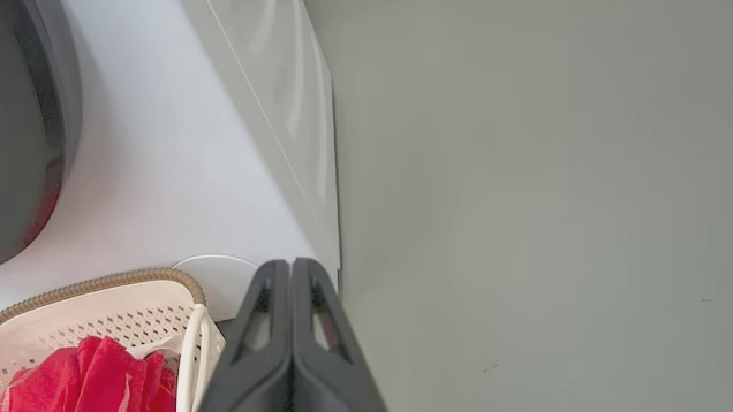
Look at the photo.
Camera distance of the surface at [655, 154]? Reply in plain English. About 61.5 centimetres from the camera.
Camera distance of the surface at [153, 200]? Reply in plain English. About 46.1 centimetres from the camera.
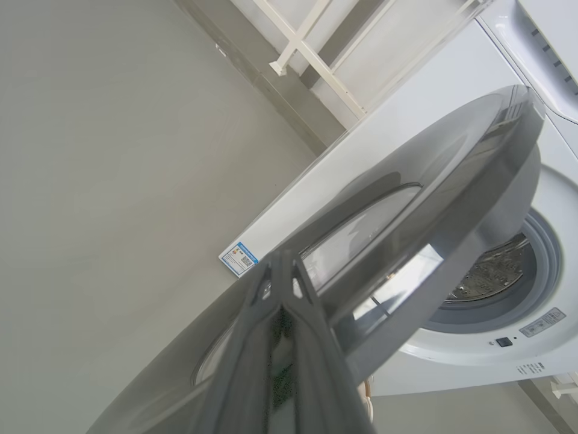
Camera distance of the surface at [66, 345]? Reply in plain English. About 52.2 centimetres from the camera.
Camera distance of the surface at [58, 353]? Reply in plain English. About 50.9 centimetres from the camera.
